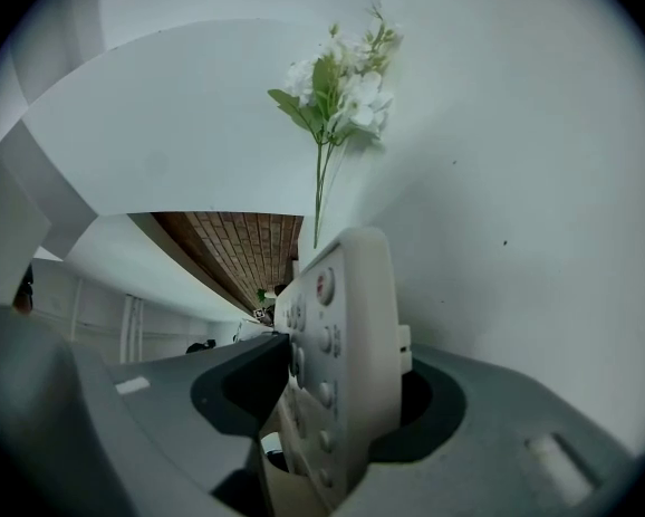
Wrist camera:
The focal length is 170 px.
**Question:** For the point at (300, 104) and the point at (290, 128), which is farther from the camera?
(A) the point at (290, 128) (B) the point at (300, 104)
**Answer:** A

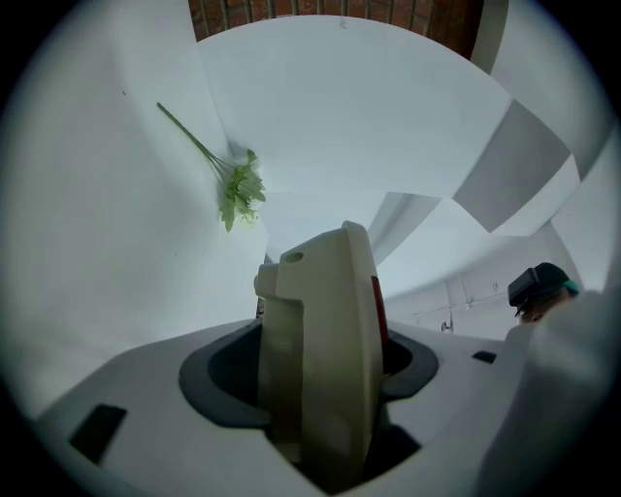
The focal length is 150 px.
**Question:** For the point at (218, 172) and the point at (195, 181), which is farther from the camera?
(A) the point at (218, 172) (B) the point at (195, 181)
**Answer:** A

